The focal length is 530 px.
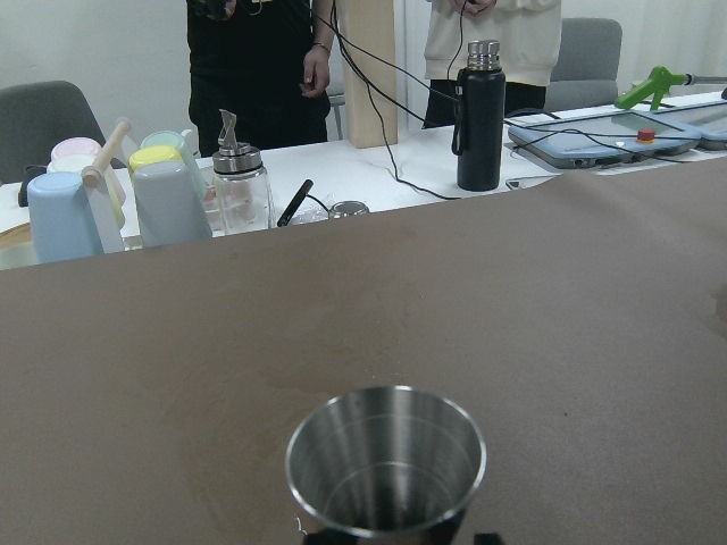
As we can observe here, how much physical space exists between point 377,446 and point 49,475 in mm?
191

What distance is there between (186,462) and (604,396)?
0.764ft

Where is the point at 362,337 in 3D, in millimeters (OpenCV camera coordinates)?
(-1, 43, 365)

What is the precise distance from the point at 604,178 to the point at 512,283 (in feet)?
0.847

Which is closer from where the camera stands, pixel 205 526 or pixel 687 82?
pixel 205 526

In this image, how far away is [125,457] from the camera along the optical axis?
0.283 m

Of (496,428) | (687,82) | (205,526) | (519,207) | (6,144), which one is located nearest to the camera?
(205,526)

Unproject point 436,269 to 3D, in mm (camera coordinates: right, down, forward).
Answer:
(61, -5, 441)

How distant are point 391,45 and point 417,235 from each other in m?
0.691

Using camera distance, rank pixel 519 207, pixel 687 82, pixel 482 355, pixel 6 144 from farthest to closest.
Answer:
1. pixel 6 144
2. pixel 687 82
3. pixel 519 207
4. pixel 482 355

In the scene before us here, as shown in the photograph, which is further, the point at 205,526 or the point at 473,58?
the point at 473,58

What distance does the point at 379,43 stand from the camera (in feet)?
3.423

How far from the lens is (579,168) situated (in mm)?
945

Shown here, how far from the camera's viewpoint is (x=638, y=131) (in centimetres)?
95.1

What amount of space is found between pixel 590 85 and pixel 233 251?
2.187m

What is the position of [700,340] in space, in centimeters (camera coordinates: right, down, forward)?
(21.7, 4.2, 34.0)

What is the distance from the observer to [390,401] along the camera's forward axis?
19.6 cm

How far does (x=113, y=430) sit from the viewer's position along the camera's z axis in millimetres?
300

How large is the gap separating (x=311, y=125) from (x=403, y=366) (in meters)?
1.263

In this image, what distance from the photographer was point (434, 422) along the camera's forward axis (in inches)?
7.55

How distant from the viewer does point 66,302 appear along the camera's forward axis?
43.1 centimetres

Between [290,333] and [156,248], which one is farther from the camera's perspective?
[156,248]

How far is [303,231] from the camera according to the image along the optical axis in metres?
0.527
